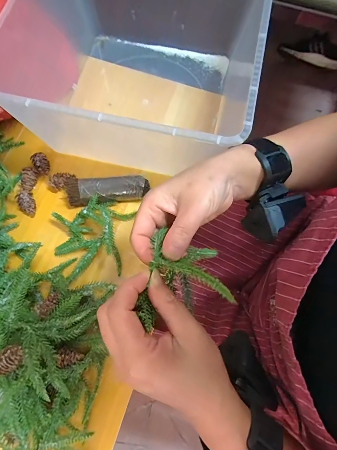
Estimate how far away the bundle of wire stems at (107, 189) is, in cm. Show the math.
Edge pixels: (65, 192), (150, 188)
Real size: about 11.9 cm
Size in the image = sqrt((150 - 65)^2 + (192 - 188)^2) = 85 px
Focal length: about 270 px
Distance = focal length * real size / size in the image = 270 * 11.9 / 85 = 37.8 cm
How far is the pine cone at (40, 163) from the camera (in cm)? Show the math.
Edge pixels: (40, 152), (40, 174)
Real size: about 3.3 cm
Size in the image = 174 - 152 = 22 px
Distance = focal length * real size / size in the image = 270 * 3.3 / 22 = 40.5 cm
